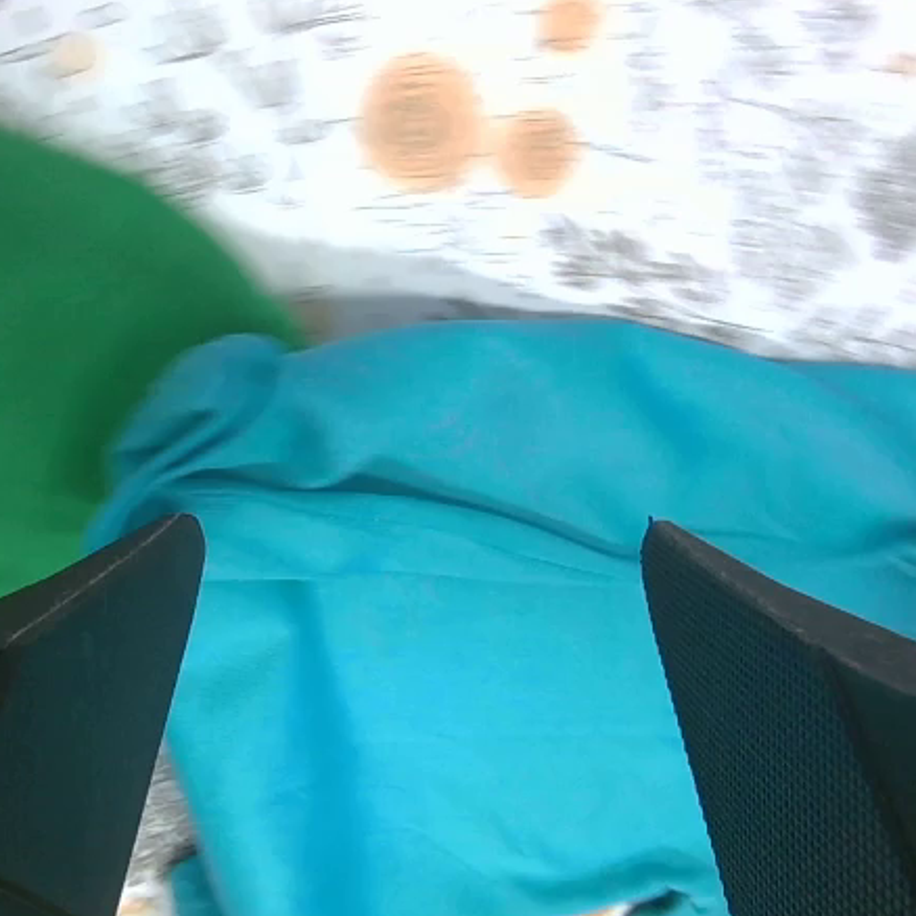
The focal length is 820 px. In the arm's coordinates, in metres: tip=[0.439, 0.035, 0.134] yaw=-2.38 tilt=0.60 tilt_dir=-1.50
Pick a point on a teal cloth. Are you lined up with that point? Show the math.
Teal cloth: at (423, 726)
Where the gripper would land if lowered straight down: (289, 380)
Error right in the picture ≈ 0.055 m
Error up in the picture ≈ -0.174 m
Picture right, in the arm's axes = (cos(yaw), sin(yaw)) = (cos(-2.38), sin(-2.38)) = (-0.724, -0.690)
Picture up, in the arm's axes = (-sin(yaw), cos(yaw)) = (0.690, -0.724)
Move = error right × picture right + error up × picture up = 0.055 × (-0.724, -0.690) + (-0.174) × (0.690, -0.724) = (-0.160, 0.088) m
New position = tip + move = (0.439, 0.035) + (-0.160, 0.088) = (0.279, 0.123) m
Distance to move = √((-0.160)² + 0.088²) = 0.183 m
Lined up (within 0.02 m)? 0.183 ≥ 0.02, so no
